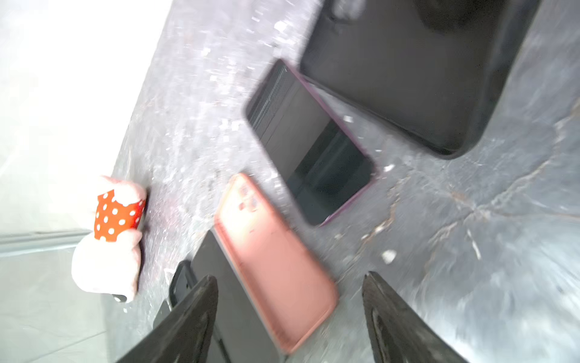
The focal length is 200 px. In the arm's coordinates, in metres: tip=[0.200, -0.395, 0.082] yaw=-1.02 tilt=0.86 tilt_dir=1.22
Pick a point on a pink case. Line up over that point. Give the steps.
Pink case: at (276, 264)
Where the gripper would land: (345, 258)
Gap right in the picture ≈ -0.066 m
Gap up in the picture ≈ -0.012 m
Picture right, in the arm's axes = (cos(yaw), sin(yaw)) = (cos(-1.02), sin(-1.02)) = (0.523, -0.852)
Picture up, in the arm's axes = (-sin(yaw), cos(yaw)) = (0.852, 0.523)
Move = gap right · picture right + gap up · picture up = -0.066 · (0.523, -0.852) + (-0.012) · (0.852, 0.523) = (-0.045, 0.050) m
Goal = tip + move = (0.200, -0.395) + (-0.045, 0.050) = (0.155, -0.345) m
Distance to move = √((-0.045)² + 0.050²) = 0.067 m
Lined up before moving (within 0.02 m)? 0.067 ≥ 0.02, so no
